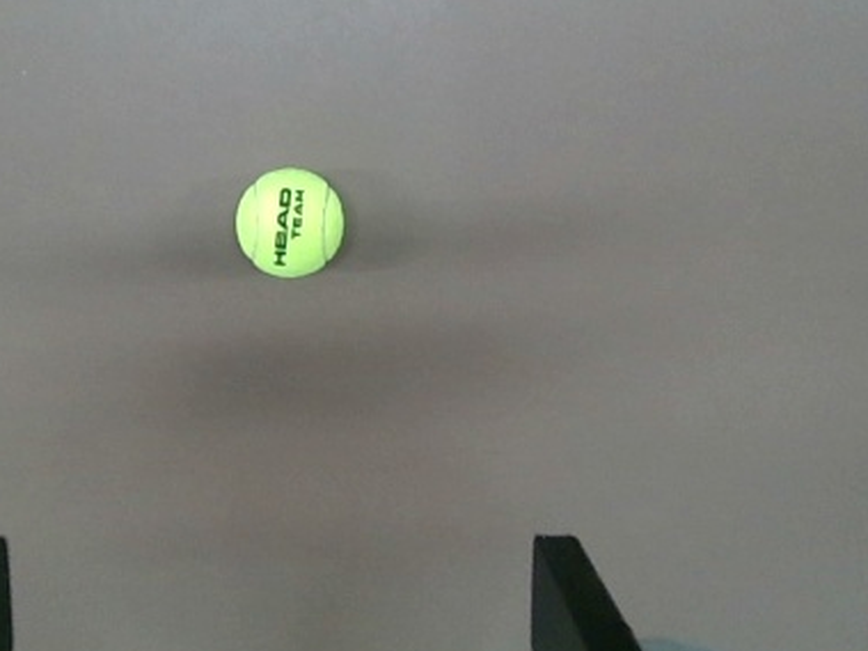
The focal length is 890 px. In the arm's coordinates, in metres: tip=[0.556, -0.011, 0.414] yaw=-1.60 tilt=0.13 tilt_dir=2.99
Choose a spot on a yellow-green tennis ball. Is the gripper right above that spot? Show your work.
Yellow-green tennis ball: pixel (289, 214)
Going straight down, the gripper lands at: (322, 186)
Offset right in the image ≈ -0.019 m
Offset up in the image ≈ -0.013 m
Image right, in the arm's axes = (cos(yaw), sin(yaw)) = (cos(-1.60), sin(-1.60)) = (-0.029, -1.000)
Image up, in the arm's axes = (-sin(yaw), cos(yaw)) = (1.000, -0.029)
Move = offset right × image right + offset up × image up = -0.019 × (-0.029, -1.000) + (-0.013) × (1.000, -0.029) = (-0.012, 0.019) m
Goal = tip + move = (0.556, -0.011) + (-0.012, 0.019) = (0.544, 0.008) m
Distance to move = √((-0.012)² + 0.019²) = 0.022 m
Lined up (within 0.02 m)? 0.022 ≥ 0.02, so no
